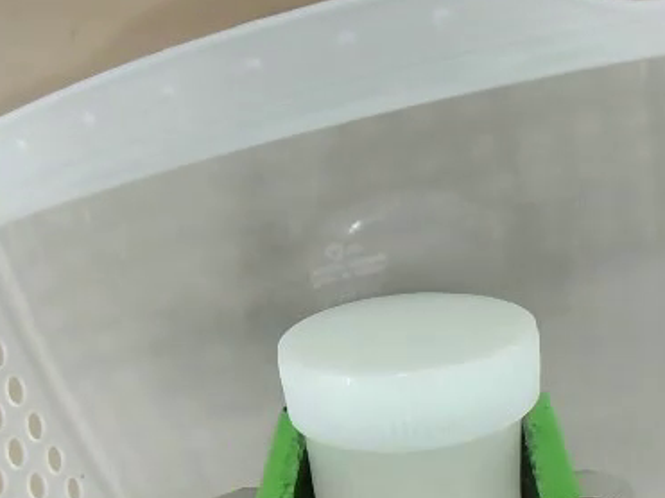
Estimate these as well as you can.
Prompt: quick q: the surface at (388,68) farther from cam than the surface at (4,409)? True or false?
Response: false

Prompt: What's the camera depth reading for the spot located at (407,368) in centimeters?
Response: 11.7 centimetres

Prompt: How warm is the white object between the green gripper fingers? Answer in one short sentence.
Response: The photo can't show its temperature, so I can't tell.

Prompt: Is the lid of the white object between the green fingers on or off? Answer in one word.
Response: On

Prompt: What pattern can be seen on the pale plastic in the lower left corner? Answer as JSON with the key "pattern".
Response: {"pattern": "rows of round holes"}

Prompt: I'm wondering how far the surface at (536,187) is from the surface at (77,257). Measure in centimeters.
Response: 11.3 centimetres

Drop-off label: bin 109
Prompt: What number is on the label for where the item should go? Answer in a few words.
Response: Bin 109

